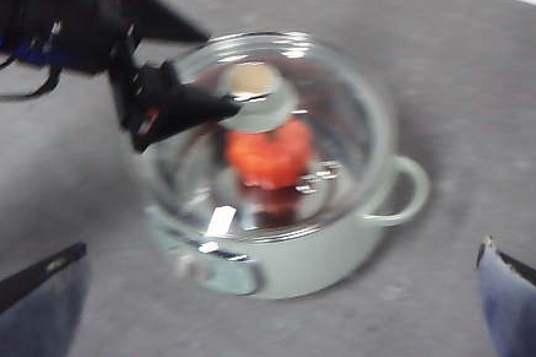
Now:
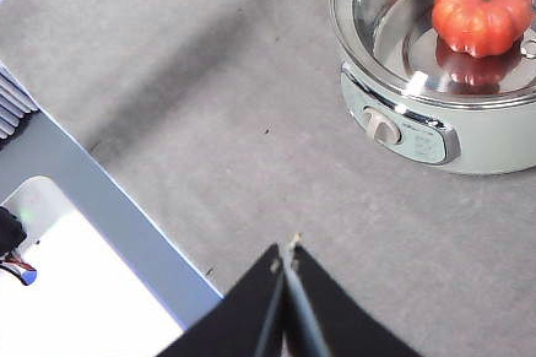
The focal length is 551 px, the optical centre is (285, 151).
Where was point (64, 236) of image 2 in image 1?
out of view
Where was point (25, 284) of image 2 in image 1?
out of view
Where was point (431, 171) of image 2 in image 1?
[244, 300]
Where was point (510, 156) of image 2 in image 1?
[311, 278]
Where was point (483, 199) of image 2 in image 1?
[296, 321]
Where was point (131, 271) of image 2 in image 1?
out of view
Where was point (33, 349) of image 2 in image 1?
out of view
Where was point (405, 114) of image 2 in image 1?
[211, 252]
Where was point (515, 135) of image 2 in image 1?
[311, 260]
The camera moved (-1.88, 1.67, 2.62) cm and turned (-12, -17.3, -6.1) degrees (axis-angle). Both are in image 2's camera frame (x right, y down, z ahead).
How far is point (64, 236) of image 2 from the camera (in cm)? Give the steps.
Match in image 1: out of view, so can't triangulate
Estimated depth ≈ 59.2 cm
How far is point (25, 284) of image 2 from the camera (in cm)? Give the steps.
Match in image 1: out of view, so can't triangulate
Estimated depth ≈ 57.6 cm
